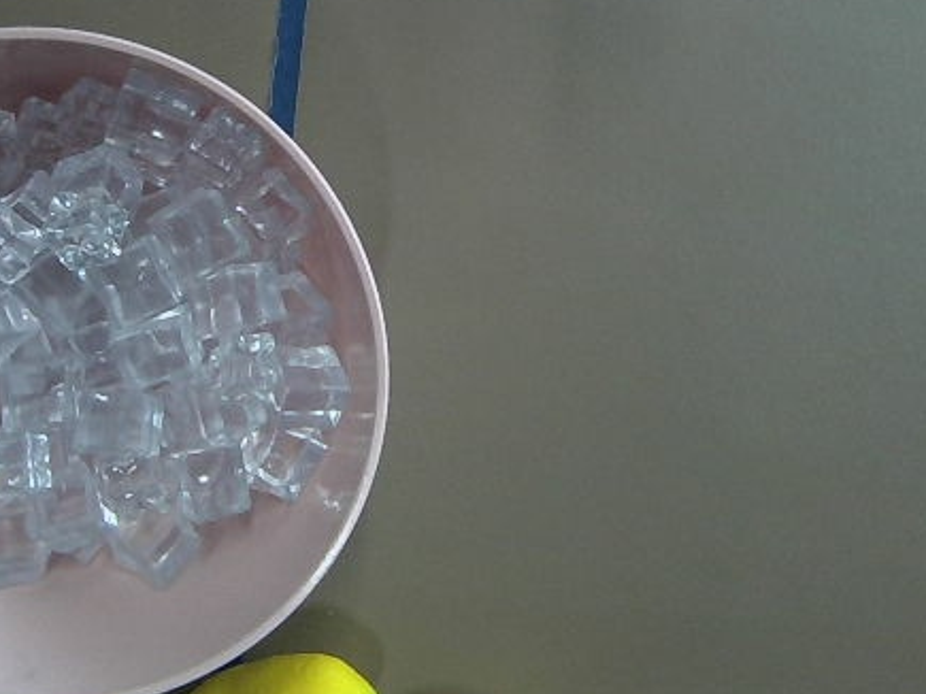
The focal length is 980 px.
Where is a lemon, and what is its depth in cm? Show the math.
Location: (288, 684)
Opposite edges: (201, 685), (369, 685)
Size in the image = 369 - 201 = 168 px
Physical size ~ 6.4 cm
Distance from the camera = focal length * physical size / size in the image = 980 * 6.4 / 168 = 37.3 cm
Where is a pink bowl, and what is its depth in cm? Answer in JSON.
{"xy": [75, 641], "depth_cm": 32.0}
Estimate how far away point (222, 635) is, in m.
0.302
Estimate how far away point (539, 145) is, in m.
0.375
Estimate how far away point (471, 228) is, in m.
0.378
